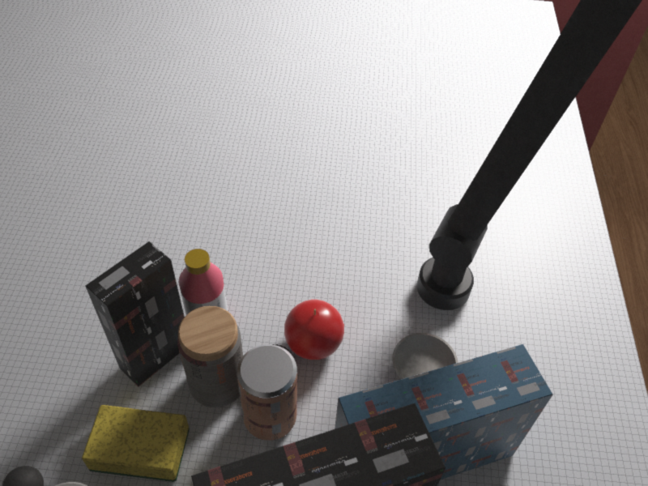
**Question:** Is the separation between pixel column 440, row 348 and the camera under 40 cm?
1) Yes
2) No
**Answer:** 2

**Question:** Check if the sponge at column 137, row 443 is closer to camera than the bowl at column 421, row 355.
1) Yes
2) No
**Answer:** 1

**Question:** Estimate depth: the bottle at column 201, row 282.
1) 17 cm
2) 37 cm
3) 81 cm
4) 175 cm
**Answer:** 3

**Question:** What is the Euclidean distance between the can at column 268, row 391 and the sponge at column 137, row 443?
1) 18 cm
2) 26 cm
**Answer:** 1

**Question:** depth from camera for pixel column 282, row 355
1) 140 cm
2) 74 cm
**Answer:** 2

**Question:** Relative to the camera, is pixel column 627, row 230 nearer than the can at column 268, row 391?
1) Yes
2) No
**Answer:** 2

